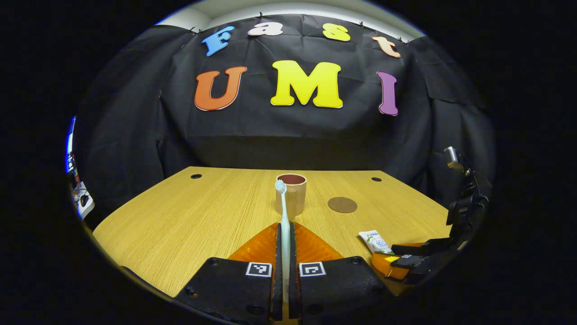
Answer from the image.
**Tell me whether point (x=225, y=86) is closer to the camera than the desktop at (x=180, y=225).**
no

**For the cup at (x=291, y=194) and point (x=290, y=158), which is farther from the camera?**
point (x=290, y=158)

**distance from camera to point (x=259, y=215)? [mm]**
336 millimetres

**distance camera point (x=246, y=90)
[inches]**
24.1 inches

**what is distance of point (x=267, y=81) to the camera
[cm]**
60.4 centimetres

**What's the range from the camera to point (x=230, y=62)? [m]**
0.563 metres

